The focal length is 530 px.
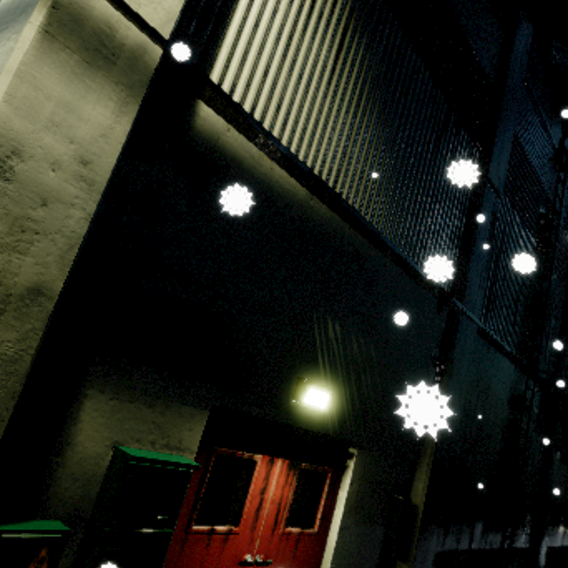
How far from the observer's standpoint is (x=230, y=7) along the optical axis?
471cm

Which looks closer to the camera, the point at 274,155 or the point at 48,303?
the point at 48,303

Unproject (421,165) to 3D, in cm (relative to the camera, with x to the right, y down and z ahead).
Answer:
(210, -186, 817)

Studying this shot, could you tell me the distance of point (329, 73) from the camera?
607 cm

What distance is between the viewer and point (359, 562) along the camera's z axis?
25.8 ft

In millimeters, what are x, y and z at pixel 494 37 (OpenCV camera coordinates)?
(4097, -4839, 10115)

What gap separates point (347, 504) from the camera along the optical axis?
7.44 meters

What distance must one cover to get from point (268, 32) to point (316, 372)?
3.89 m

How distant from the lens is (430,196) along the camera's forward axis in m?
8.55

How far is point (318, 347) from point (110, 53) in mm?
4112

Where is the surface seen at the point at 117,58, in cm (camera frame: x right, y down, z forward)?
(-123, -166, 365)

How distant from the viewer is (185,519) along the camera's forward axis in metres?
5.28

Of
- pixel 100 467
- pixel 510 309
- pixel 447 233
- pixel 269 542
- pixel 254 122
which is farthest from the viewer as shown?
pixel 510 309

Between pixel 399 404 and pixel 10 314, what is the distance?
247 inches

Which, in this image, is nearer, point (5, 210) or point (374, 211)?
point (5, 210)

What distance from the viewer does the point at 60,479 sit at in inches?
159

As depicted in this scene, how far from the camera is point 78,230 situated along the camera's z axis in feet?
11.9

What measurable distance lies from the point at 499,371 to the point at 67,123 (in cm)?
1079

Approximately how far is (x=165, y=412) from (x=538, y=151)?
38.9ft

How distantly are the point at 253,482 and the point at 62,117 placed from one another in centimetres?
429

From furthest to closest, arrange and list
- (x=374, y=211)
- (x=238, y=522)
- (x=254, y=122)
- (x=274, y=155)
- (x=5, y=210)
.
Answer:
1. (x=374, y=211)
2. (x=238, y=522)
3. (x=274, y=155)
4. (x=254, y=122)
5. (x=5, y=210)

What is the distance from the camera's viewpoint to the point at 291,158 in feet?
17.3

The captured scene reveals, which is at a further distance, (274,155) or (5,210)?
(274,155)
